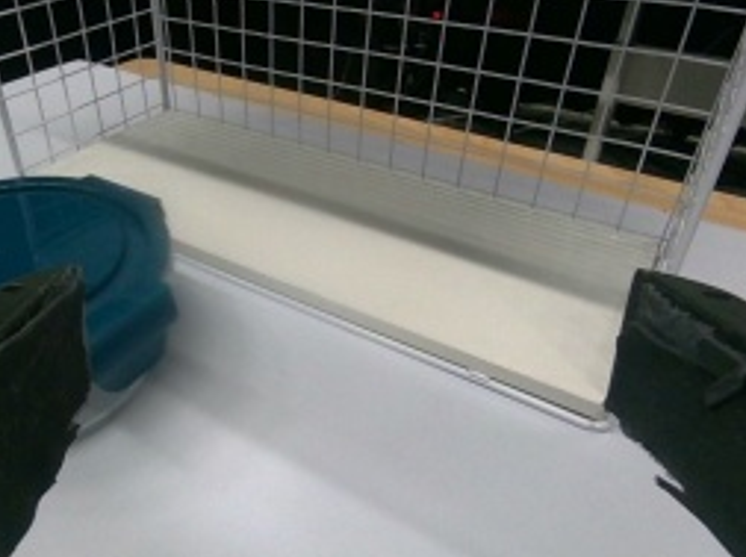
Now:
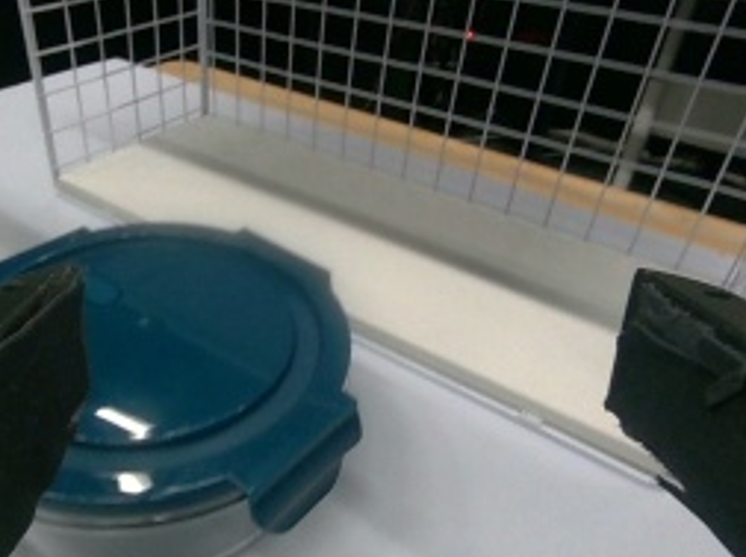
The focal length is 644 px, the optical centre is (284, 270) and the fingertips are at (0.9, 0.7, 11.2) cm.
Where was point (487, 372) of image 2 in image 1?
[439, 337]
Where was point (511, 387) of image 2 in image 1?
[462, 349]
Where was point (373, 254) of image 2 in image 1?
[329, 233]
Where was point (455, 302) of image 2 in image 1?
[407, 272]
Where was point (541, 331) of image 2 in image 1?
[489, 295]
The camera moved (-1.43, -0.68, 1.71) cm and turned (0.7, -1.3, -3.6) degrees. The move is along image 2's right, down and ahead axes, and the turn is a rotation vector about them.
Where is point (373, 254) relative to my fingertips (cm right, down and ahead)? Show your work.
In image 1: (329, 233)
Lens distortion: small
Without the rotation = (329, 233) rotated by (-0.7, 1.3, 3.6) degrees = (346, 244)
Parallax in x = 346 - 373 = -27 px
Pixels from centre = 346 - 284 = 62 px
Depth = (focal length * move right - pixels from centre * move ahead) / parallax = (644 * (-1.43) - 62 * 1.71) / (-27) = (-920.92 - 106.02) / (-27) = -1026.94 / (-27) = 38.0 cm
Right of the camera = (x - centre x) * depth / focal length = (373 - 284) * 38.0 / 644 = 5.3 cm
Down from the camera = (y - centre y) * depth / focal length = (254 - 270) * 38.0 / 644 = -0.9 cm
Offset = (right, down, depth) - fingertips = (5.3, -0.9, 38.0) - (0.9, 0.7, 11.2) = (4.4, -1.6, 26.8) cm
If I closed now, would that point be between the fingertips? no
